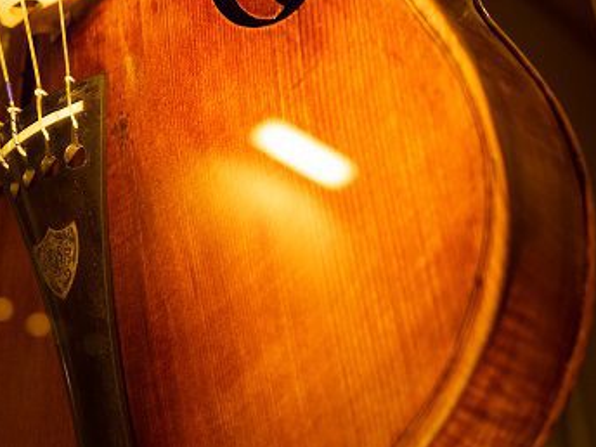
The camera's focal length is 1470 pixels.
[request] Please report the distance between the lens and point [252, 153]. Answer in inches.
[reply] 12.6 inches
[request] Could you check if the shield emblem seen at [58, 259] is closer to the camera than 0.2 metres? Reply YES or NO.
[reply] NO
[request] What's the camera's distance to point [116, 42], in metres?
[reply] 0.371 metres
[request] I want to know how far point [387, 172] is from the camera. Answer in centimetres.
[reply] 29.4 centimetres
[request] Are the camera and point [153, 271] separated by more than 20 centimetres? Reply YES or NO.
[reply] YES
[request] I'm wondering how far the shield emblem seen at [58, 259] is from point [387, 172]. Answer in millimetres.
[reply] 89 millimetres
